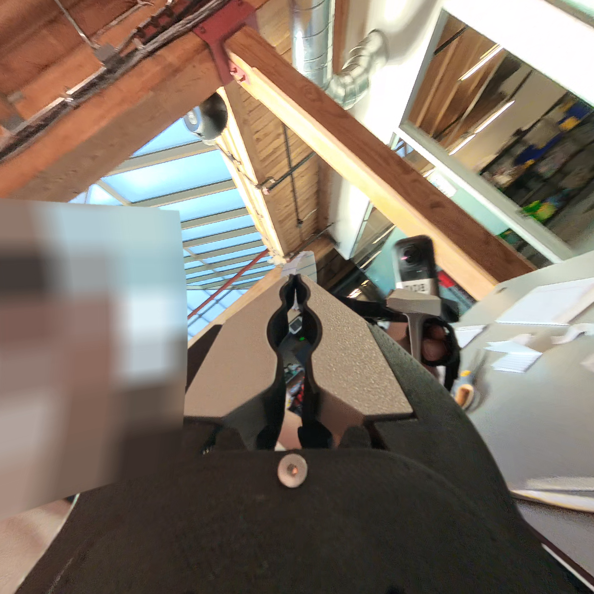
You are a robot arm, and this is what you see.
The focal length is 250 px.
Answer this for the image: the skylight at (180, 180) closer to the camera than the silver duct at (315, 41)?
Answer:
Nope.
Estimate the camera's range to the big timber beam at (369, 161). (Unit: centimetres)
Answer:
117.2
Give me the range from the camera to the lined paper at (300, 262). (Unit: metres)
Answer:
0.167
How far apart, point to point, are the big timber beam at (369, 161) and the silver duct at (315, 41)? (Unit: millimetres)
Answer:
935
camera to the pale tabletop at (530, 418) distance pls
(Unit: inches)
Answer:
12.8
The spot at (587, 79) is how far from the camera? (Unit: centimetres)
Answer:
135.1
